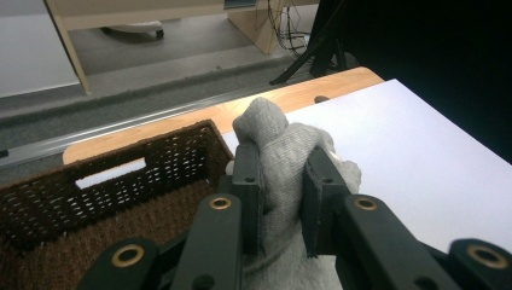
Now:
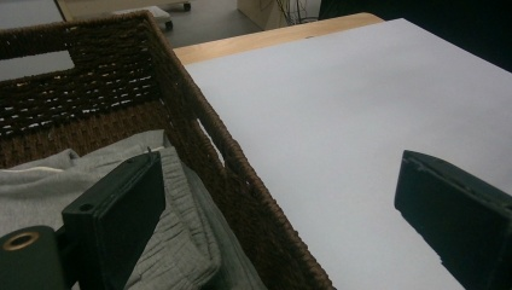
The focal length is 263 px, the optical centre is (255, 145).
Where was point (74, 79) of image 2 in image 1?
[142, 174]
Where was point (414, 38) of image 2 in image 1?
[406, 103]
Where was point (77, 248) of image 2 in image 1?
on the gripper
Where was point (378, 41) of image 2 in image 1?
[378, 107]
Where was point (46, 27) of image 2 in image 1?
[134, 145]
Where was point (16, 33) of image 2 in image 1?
[112, 154]
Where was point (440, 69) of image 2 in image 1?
[428, 139]
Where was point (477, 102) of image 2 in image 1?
[456, 175]
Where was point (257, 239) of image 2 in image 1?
out of view
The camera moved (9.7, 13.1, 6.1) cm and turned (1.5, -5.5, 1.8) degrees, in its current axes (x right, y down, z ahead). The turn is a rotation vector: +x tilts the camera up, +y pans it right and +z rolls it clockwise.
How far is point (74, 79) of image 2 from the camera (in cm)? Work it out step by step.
In image 1: (142, 174)
Lens distortion: small
Without the rotation = (142, 174) rotated by (-1.5, 5.5, -1.8) degrees = (172, 183)
Shift in y = 183 - 79 = 104 px
Pixels from centre = 183 - 145 = 38 px
Depth = (focal length * move down - pixels from centre * move ahead) / shift = (263 * 13.1 - 38 * 6.1) / 104 = (3445.3 - 231.8) / 104 = 3213.5 / 104 = 30.9 cm
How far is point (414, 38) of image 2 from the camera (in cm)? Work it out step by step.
In image 1: (406, 103)
Lens distortion: small
Without the rotation = (406, 103) rotated by (-1.5, 5.5, -1.8) degrees = (439, 102)
Shift in y = 102 - 38 = 64 px
Pixels from centre = 102 - 145 = -43 px
Depth = (focal length * move down - pixels from centre * move ahead) / shift = (263 * 13.1 - (-43) * 6.1) / 64 = (3445.3 - (-262.3)) / 64 = 3707.6 / 64 = 57.9 cm
